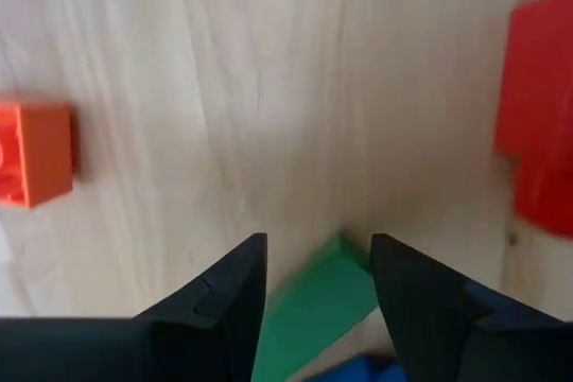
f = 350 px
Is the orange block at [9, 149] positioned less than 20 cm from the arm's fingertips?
Yep
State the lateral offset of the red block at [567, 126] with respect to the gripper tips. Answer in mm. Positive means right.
+51
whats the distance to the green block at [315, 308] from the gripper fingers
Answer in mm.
24
